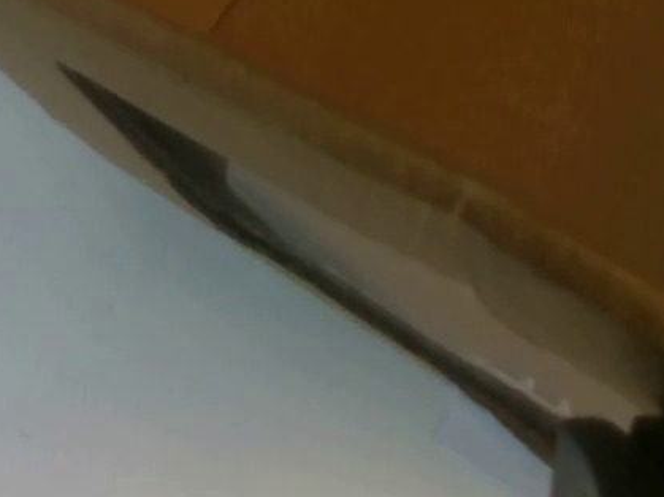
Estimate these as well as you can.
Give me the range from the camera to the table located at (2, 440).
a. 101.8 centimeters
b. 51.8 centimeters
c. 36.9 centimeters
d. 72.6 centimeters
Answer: c
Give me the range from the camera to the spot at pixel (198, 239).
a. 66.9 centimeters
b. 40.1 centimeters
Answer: b
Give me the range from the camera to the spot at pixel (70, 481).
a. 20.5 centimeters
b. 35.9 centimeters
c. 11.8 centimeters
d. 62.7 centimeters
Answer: b
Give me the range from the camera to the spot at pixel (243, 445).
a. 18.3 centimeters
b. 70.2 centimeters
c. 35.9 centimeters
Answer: c
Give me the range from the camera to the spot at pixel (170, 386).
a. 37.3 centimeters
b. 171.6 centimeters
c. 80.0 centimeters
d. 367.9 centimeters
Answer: a
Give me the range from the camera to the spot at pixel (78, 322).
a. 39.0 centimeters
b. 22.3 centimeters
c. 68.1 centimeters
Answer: a
